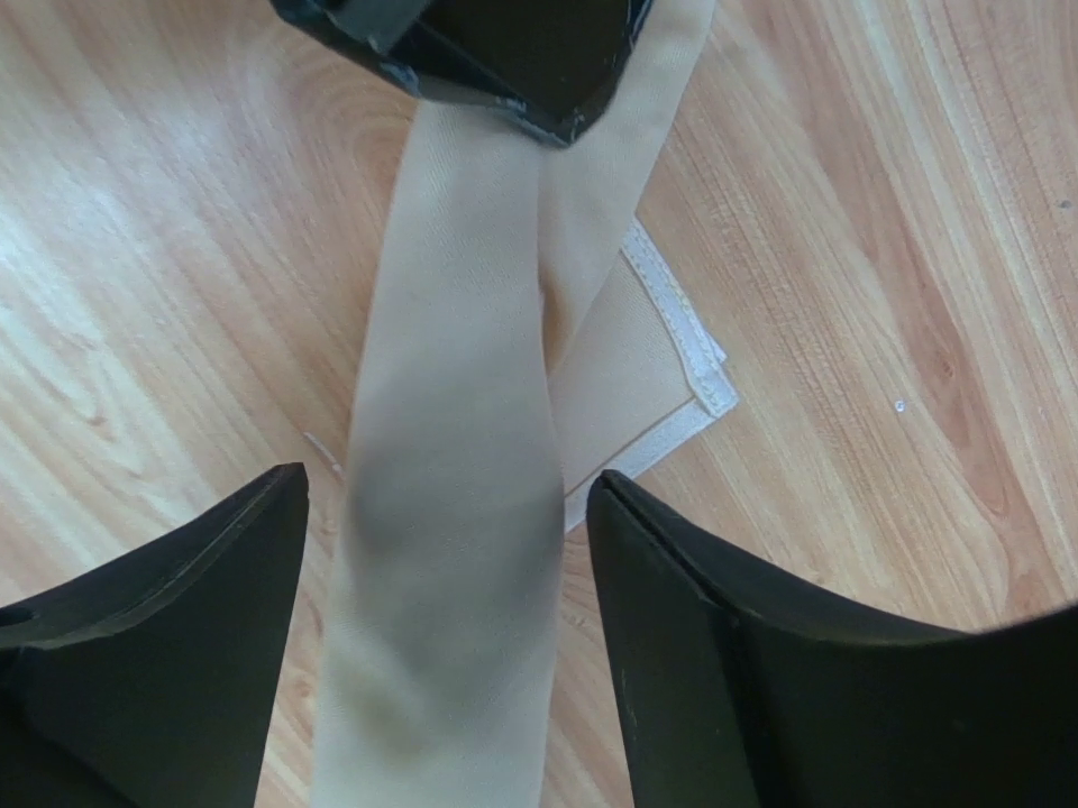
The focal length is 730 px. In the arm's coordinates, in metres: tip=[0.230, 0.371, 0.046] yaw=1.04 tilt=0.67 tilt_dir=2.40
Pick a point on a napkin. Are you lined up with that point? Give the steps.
Napkin: pixel (456, 505)
Spot straight below the gripper: (443, 484)
Offset right in the picture ≈ -0.001 m
Offset up in the picture ≈ 0.003 m
Picture right, in the arm's axes = (cos(yaw), sin(yaw)) = (cos(1.04), sin(1.04)) = (0.506, 0.862)
Picture up, in the arm's axes = (-sin(yaw), cos(yaw)) = (-0.862, 0.506)
Move = offset right × picture right + offset up × picture up = -0.001 × (0.506, 0.862) + 0.003 × (-0.862, 0.506) = (-0.003, 0.001) m
Target = tip + move = (0.230, 0.371) + (-0.003, 0.001) = (0.227, 0.372) m
Length of the move = √((-0.003)² + 0.001²) = 0.003 m
Lined up (within 0.02 m)? 0.003 < 0.02, so yes
